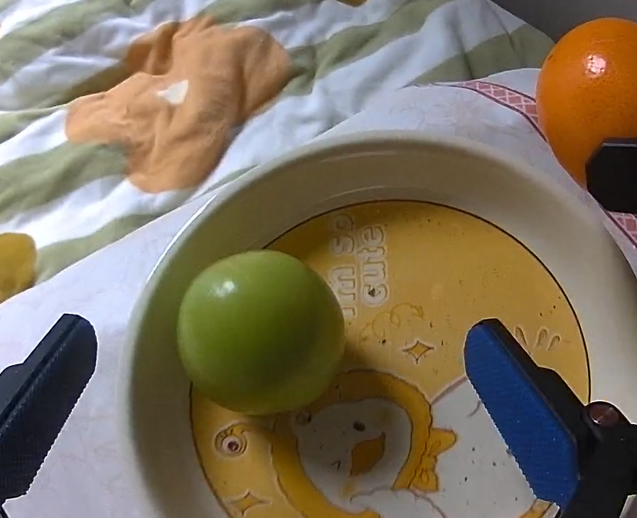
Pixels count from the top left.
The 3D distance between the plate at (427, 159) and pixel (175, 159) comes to 32.1 centimetres.
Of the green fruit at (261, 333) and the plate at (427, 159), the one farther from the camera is the plate.
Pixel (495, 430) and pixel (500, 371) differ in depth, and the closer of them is pixel (500, 371).
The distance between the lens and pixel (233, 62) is 45.7 centimetres.
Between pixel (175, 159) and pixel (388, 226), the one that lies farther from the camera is pixel (175, 159).
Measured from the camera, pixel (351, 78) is 45.4 centimetres away.
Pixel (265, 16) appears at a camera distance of 48.5 centimetres.
